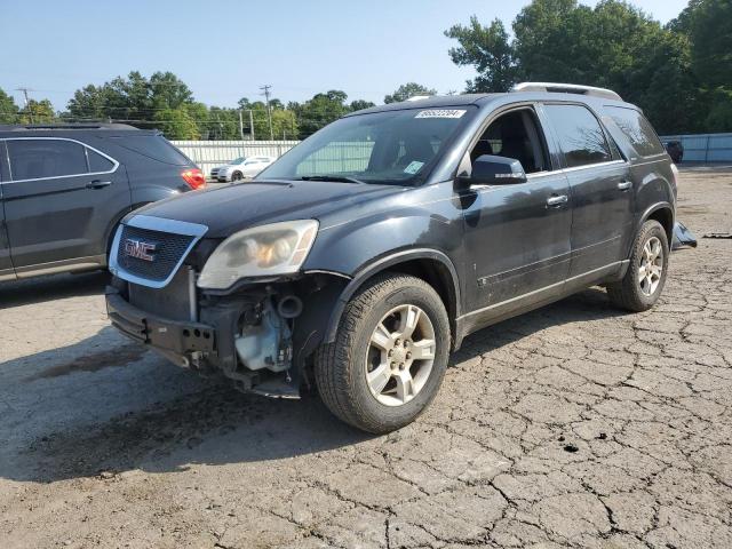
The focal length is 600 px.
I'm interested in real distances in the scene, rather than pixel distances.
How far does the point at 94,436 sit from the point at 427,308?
6.69 feet

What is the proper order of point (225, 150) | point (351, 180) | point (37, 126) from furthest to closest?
point (225, 150) > point (37, 126) > point (351, 180)

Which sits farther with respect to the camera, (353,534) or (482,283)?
(482,283)

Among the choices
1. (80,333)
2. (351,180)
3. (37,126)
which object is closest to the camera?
(351,180)

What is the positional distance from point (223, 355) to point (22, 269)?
4554mm

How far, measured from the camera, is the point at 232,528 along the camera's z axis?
8.34ft

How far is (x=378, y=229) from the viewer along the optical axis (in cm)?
313

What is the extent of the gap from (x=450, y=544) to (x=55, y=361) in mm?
3601

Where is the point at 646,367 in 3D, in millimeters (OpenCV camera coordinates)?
(1953, 648, 4145)

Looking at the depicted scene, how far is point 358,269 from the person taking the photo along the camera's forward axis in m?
3.02

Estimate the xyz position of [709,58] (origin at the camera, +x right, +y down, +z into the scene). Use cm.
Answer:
(2673, -1676, 4634)

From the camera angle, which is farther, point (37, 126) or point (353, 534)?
point (37, 126)

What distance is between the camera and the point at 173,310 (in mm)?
3104

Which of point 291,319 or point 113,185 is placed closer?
point 291,319

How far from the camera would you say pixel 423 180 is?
3516 mm

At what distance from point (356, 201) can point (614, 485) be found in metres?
1.88

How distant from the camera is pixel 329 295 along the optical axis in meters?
3.00

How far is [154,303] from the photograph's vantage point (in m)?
3.23

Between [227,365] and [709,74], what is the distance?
179ft

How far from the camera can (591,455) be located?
304cm

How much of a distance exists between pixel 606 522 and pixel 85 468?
2521mm

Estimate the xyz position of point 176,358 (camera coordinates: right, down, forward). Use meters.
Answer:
(-0.97, 0.43, 3.07)

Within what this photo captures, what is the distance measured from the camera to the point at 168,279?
3.05m
